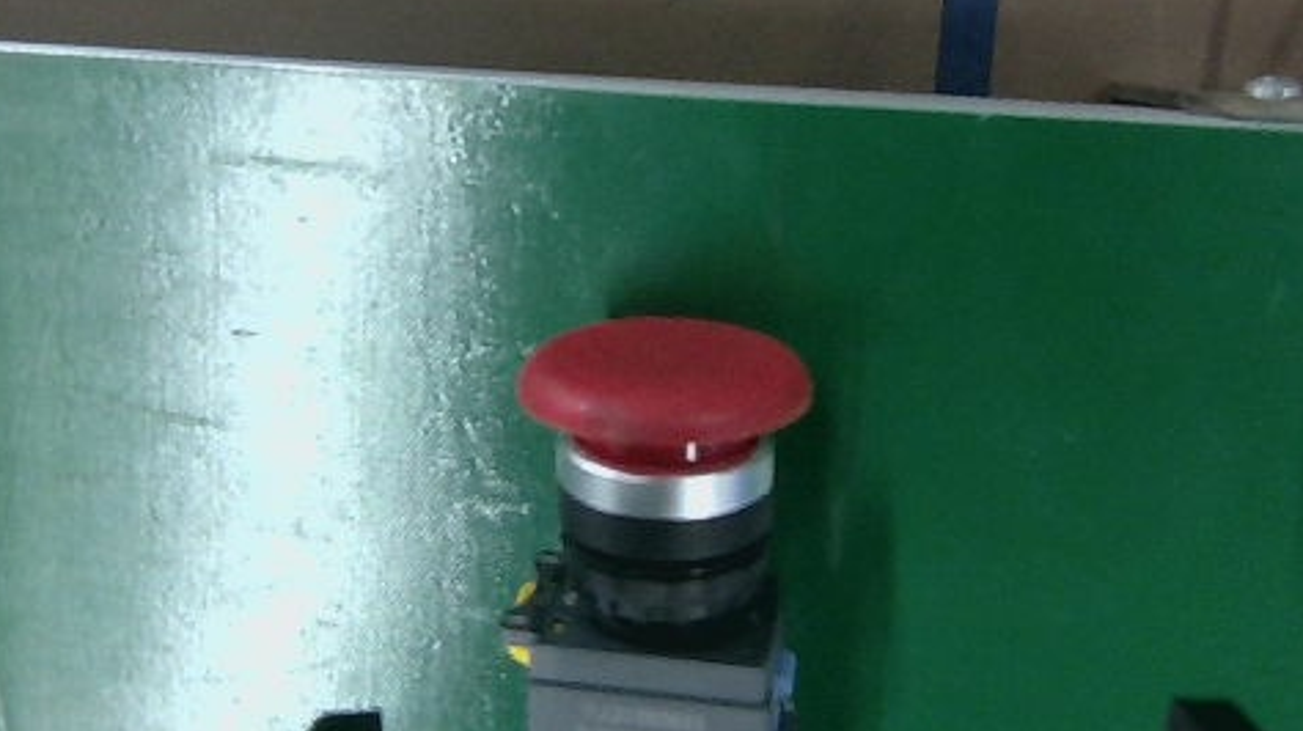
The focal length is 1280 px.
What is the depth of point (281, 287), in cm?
19.8
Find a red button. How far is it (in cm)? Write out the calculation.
Location: (652, 391)
Opposite edges: (520, 394), (812, 394)
Size in pixels = 812 - 520 = 292 px
Physical size ≈ 4.0 cm
Distance = focal length × physical size / size in pixels = 1280 × 4.0 / 292 = 17.5 cm
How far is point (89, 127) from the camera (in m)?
0.198
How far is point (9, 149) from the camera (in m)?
0.201
